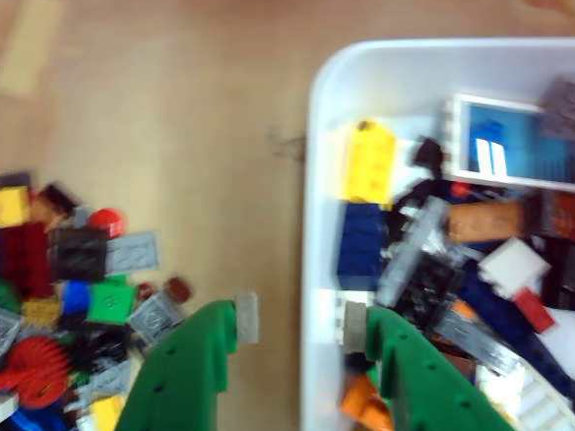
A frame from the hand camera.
From the lens, the yellow brick @ (369, 160) is about 8.4 inches away.
The picture puts the spot at (132, 297) at a depth of 8.7 inches.
Measured point to point, the yellow brick @ (369, 160) and the spot at (182, 62) are 5.6 inches apart.
The spot at (147, 204) has a depth from the camera of 9.2 inches.
The spot at (473, 294) is at a depth of 8.2 inches.
The estimated depth of the spot at (182, 62) from the camera is 9.3 inches.
Relative to the camera, the spot at (491, 337) sits at a depth of 8.1 inches.
